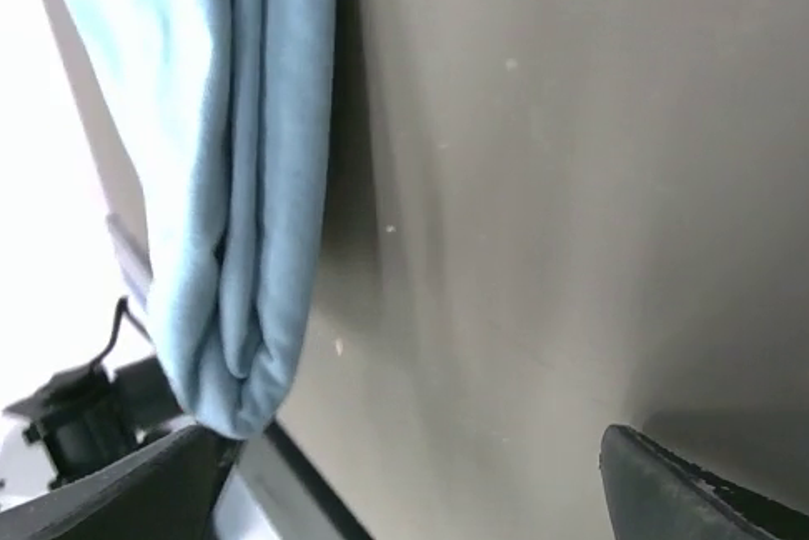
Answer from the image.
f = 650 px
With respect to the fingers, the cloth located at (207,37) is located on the left.
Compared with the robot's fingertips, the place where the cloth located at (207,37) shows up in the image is higher.
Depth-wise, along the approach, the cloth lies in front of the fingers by 97 mm.
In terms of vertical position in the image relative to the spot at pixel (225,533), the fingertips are further up.
